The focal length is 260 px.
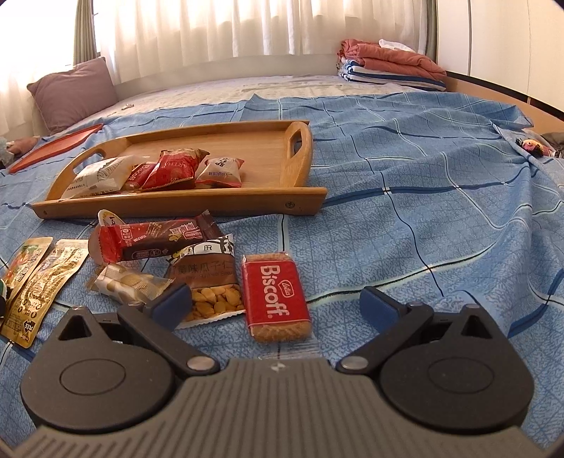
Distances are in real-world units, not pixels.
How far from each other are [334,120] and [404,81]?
0.940 metres

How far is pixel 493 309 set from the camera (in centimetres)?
9.6

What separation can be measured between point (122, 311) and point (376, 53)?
4.608 feet

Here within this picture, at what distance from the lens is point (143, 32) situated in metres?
1.220

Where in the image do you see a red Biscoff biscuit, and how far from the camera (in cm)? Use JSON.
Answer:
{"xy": [275, 299], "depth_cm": 14.5}

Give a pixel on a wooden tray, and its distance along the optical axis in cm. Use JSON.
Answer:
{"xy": [275, 155], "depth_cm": 33.9}

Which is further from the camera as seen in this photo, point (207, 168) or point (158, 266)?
point (207, 168)

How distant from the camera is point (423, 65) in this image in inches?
40.26

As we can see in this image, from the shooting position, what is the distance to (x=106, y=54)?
1273mm

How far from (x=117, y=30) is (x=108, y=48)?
156 millimetres

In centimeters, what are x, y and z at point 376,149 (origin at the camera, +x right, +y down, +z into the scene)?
(14.2, -11.1, 35.7)

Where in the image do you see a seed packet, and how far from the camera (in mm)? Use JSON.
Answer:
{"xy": [208, 285], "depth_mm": 158}

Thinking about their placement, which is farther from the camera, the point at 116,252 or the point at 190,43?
the point at 190,43

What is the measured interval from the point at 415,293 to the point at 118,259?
19.9 cm

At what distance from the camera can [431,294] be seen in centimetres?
14.5

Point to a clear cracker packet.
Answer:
(127, 282)

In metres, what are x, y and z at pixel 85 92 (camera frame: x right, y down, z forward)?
(-1.190, -0.818, 1.131)

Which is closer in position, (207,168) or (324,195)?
(324,195)

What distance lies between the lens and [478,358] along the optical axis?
0.047 m

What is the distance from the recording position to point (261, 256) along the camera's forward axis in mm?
173

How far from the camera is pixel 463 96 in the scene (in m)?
0.641

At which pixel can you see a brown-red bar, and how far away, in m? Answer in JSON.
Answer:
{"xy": [158, 236], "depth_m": 0.178}

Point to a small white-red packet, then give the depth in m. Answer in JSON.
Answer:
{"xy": [220, 173], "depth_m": 0.253}
